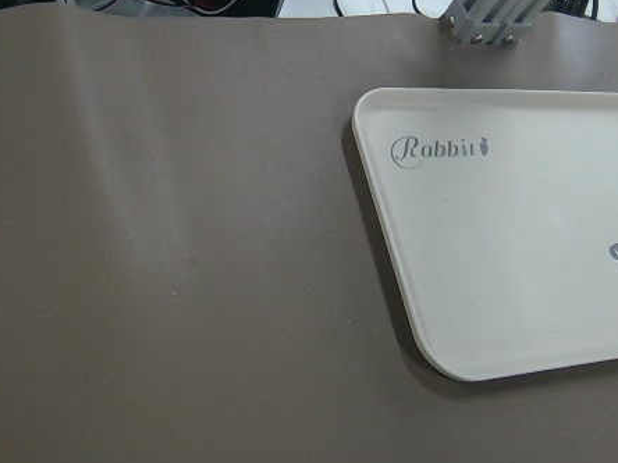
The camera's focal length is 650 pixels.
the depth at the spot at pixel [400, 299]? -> 42.3cm, roughly.
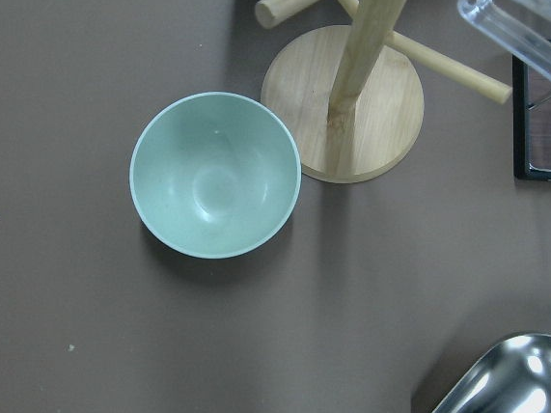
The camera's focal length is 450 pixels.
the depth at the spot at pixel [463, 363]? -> 38.0cm, roughly.
